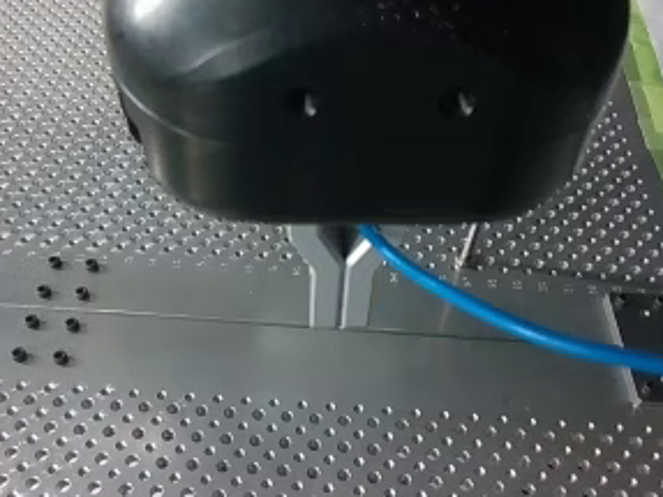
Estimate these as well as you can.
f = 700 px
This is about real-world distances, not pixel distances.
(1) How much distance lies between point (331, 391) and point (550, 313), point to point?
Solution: 19.0 cm.
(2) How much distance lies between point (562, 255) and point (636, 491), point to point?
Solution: 20.7 cm.
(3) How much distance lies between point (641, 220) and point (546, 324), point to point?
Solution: 15.9 cm.
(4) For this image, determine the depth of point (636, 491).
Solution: 46.6 cm.
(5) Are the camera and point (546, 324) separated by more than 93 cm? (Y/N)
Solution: N.
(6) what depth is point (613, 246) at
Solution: 61.7 cm.
